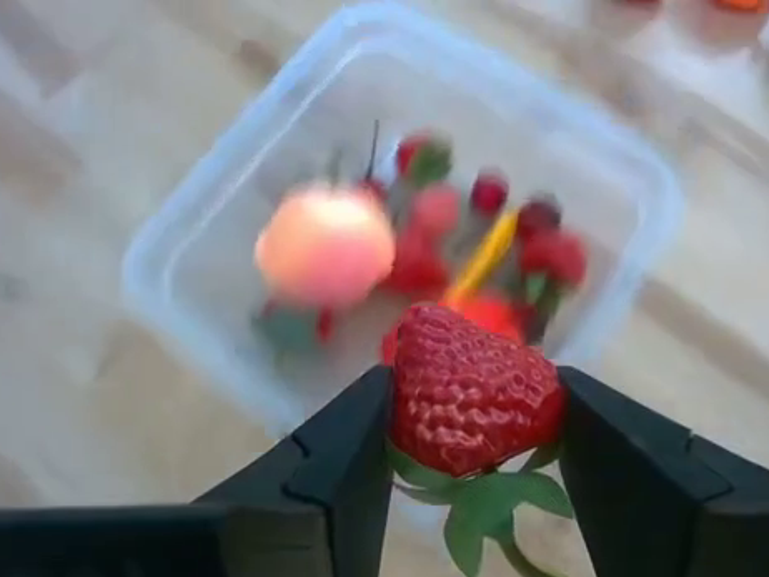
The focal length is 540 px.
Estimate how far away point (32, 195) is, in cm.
29.4
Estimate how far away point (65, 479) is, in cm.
25.4
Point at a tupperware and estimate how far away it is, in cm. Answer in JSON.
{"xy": [383, 67], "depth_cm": 30.7}
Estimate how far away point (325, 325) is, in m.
0.257
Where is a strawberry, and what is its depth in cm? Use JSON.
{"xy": [476, 383], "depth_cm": 9.6}
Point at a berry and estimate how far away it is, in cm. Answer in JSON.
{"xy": [491, 183], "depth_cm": 26.7}
